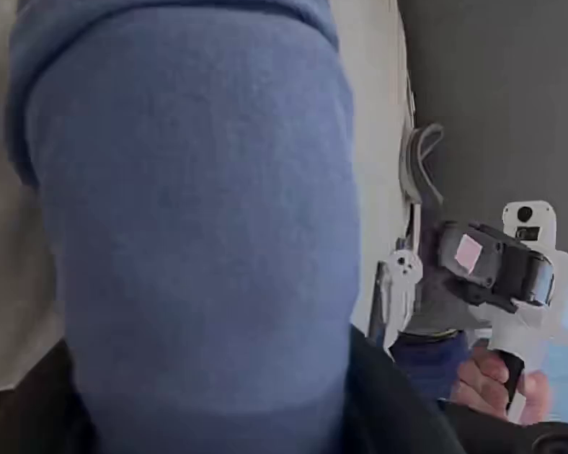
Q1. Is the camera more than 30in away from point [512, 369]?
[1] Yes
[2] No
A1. 2

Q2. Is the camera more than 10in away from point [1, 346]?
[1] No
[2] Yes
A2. 1

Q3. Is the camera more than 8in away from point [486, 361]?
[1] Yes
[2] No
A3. 1

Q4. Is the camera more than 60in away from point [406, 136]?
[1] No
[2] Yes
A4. 1

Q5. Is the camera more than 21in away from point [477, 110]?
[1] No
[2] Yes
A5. 2

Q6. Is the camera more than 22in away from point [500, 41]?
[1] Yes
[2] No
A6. 1

